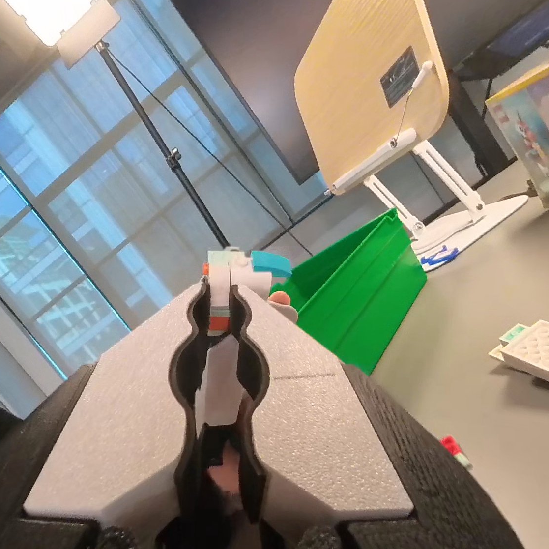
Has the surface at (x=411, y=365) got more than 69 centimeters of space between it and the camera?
No.
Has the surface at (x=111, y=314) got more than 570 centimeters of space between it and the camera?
No.
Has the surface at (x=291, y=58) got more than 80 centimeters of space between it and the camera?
Yes.
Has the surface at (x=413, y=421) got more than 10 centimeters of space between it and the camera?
No.
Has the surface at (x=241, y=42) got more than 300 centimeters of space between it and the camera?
No.
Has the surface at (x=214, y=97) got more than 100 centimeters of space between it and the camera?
Yes.
